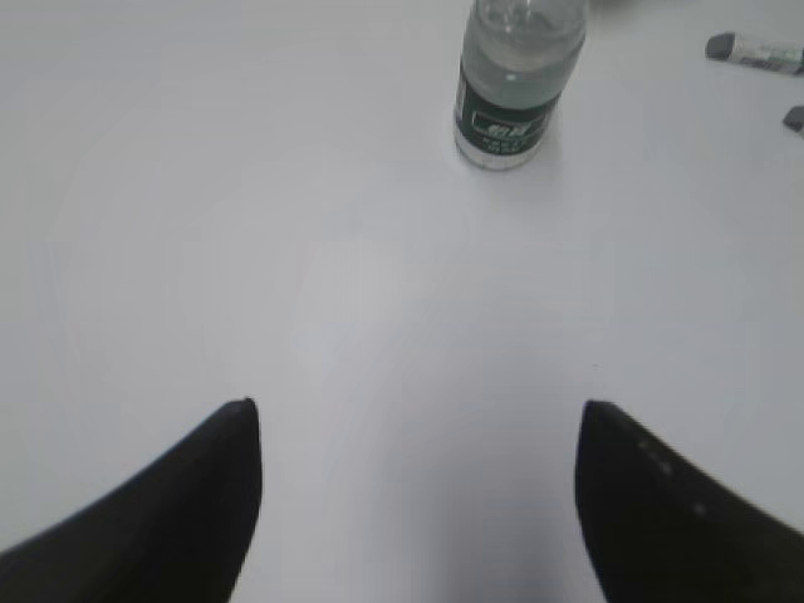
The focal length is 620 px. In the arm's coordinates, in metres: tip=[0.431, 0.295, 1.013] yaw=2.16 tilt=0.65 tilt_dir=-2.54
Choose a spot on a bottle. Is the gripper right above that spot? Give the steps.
Bottle: pixel (523, 44)
Spot straight below the gripper: (410, 461)
Offset right in the picture ~ 0.051 m
Offset up in the picture ~ 0.191 m
Picture right, in the arm's axes = (cos(yaw), sin(yaw)) = (cos(2.16), sin(2.16)) = (-0.556, 0.831)
Picture up, in the arm's axes = (-sin(yaw), cos(yaw)) = (-0.831, -0.556)
Move = offset right * picture right + offset up * picture up = 0.051 * (-0.556, 0.831) + 0.191 * (-0.831, -0.556) = (-0.187, -0.064) m
Goal = tip + move = (0.431, 0.295) + (-0.187, -0.064) = (0.244, 0.231) m
Length of the move = sqrt((-0.187)**2 + (-0.064)**2) = 0.198 m
Lined up (within 0.02 m)? 0.198 >= 0.02, so no
